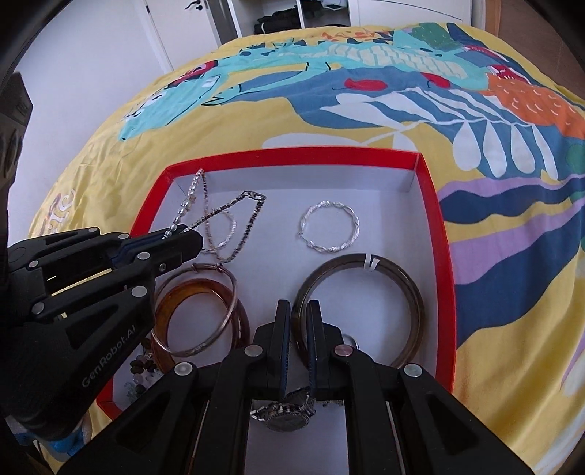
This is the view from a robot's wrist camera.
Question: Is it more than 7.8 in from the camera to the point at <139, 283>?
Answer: nope

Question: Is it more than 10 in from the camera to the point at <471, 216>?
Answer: nope

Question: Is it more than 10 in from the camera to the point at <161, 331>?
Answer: nope

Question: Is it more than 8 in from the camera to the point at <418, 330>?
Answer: nope

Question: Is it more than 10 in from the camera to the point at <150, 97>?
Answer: yep

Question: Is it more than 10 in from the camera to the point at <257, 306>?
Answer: nope

